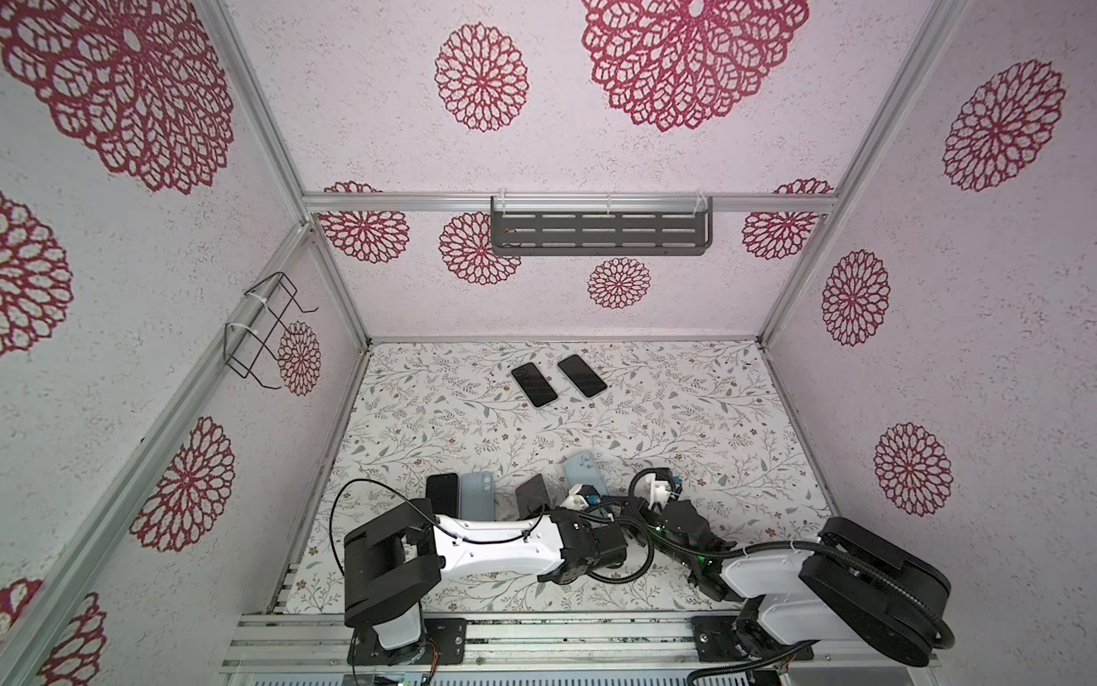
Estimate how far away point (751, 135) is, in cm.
85.7
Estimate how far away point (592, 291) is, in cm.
116.9
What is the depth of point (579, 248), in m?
0.948
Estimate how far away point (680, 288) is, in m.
1.160
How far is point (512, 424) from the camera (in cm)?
105.6
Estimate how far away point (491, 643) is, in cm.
77.1
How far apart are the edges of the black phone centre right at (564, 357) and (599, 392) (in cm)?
14.3
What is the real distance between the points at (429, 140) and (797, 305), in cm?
99.6
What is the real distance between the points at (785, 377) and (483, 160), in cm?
98.0
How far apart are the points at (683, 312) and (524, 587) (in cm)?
84.2
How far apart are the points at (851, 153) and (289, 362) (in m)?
1.271
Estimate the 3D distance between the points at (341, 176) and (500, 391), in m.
0.600
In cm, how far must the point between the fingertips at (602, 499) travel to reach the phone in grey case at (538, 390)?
36.3
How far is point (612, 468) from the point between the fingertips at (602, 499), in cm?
13.3
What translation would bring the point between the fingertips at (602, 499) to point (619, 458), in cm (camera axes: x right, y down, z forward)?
5.8, -5.8, 13.7
